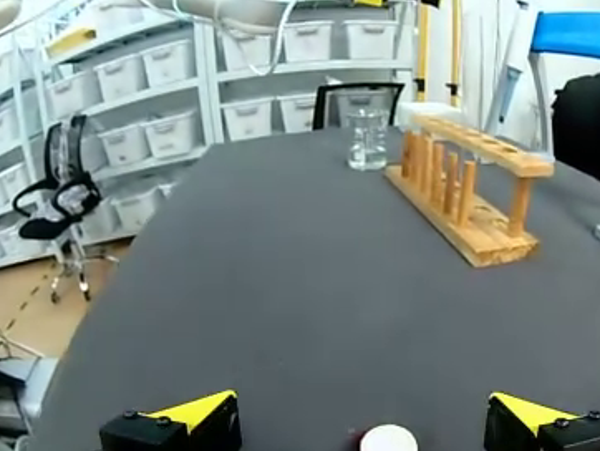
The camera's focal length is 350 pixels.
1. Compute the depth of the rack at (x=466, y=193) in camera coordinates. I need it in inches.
11
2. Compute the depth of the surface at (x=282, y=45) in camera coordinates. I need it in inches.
70
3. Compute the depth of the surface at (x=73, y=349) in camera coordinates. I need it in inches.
9
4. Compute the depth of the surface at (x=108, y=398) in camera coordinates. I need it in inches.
7
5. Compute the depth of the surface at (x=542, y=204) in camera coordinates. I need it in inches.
14
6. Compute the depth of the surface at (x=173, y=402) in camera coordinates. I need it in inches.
7
